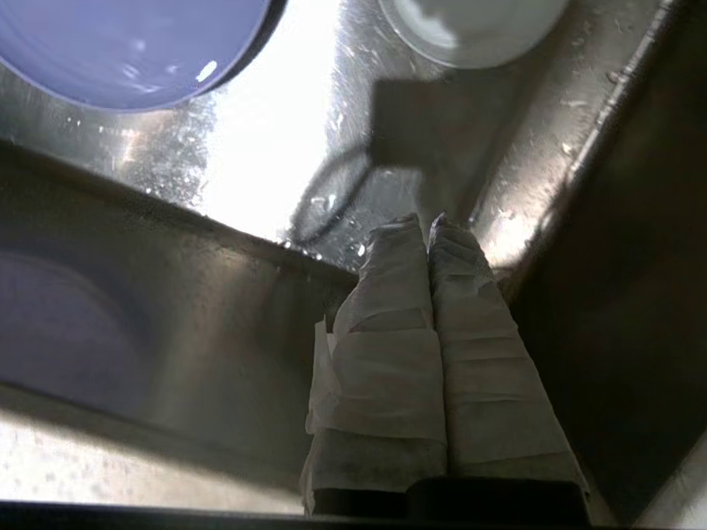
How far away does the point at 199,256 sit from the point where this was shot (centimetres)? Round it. 34
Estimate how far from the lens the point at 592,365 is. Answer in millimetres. 298
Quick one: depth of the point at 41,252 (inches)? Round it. 11
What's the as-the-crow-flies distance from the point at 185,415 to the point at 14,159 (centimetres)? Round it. 24
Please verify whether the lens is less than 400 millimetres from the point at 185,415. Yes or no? yes
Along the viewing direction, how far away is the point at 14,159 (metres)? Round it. 0.34
